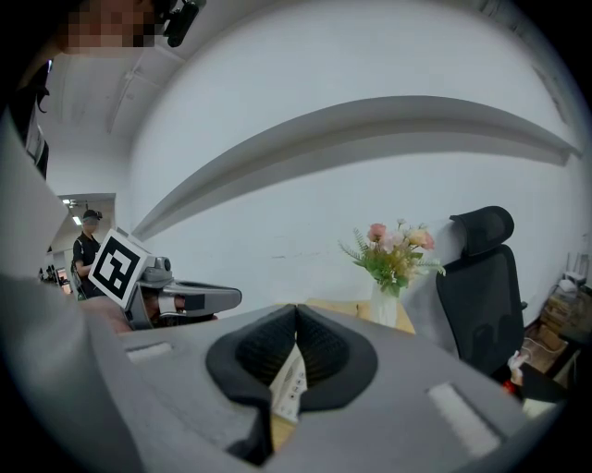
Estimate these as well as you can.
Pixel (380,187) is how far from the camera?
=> Pixel (380,187) sits about 48.7cm away.
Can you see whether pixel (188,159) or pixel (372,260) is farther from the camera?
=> Pixel (188,159) is further.
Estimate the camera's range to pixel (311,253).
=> About 61.7cm.
